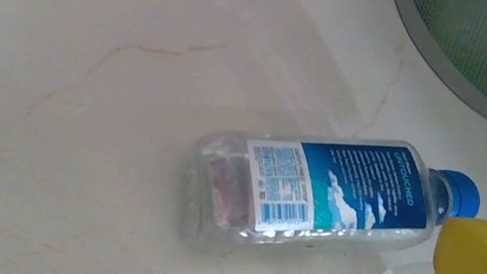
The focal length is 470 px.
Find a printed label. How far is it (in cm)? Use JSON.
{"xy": [308, 184], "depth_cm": 21.0}
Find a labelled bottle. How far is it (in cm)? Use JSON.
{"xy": [258, 189], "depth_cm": 20.4}
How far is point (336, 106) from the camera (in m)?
0.306
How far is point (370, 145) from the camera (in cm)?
23.3
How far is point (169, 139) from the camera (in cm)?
25.3
